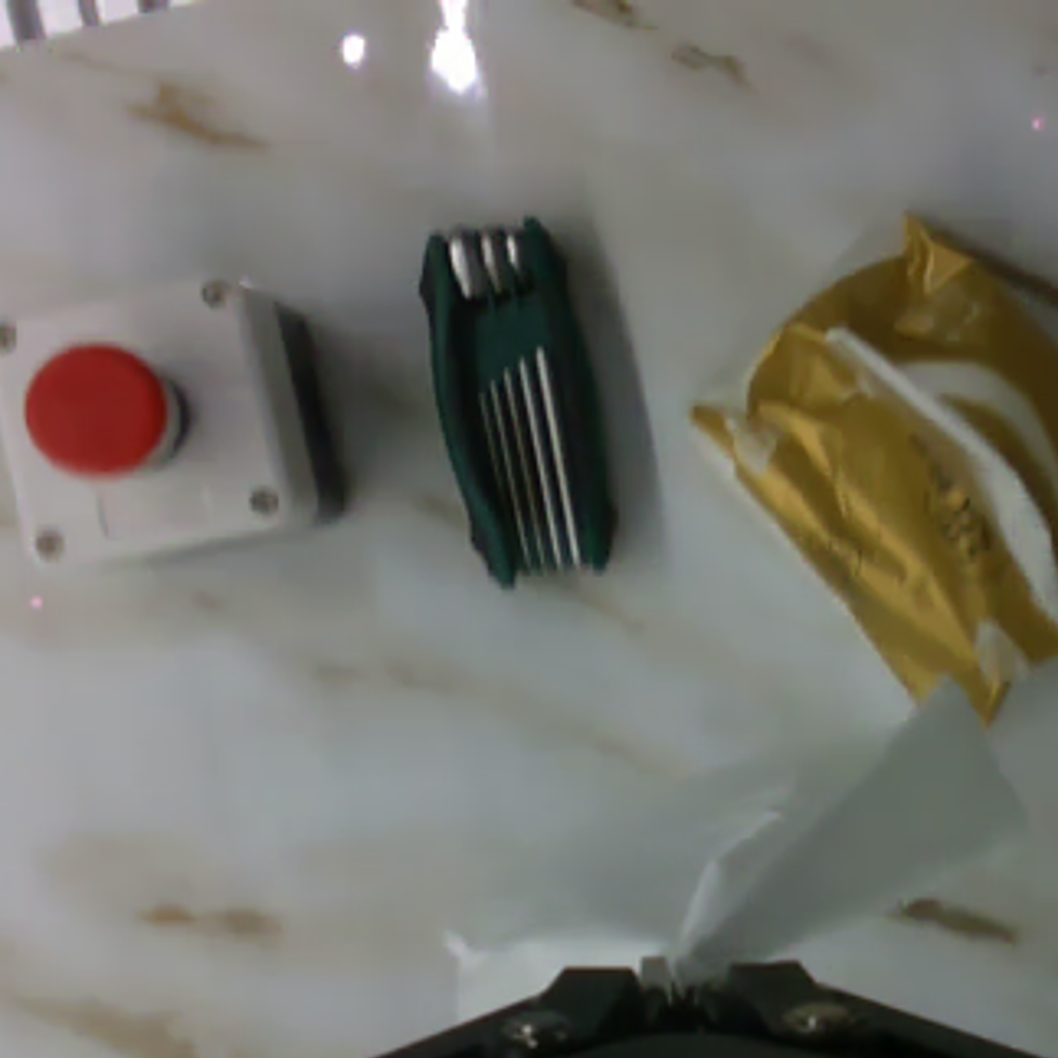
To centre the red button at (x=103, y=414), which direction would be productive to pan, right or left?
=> left
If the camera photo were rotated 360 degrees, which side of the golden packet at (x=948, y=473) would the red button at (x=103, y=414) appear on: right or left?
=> left
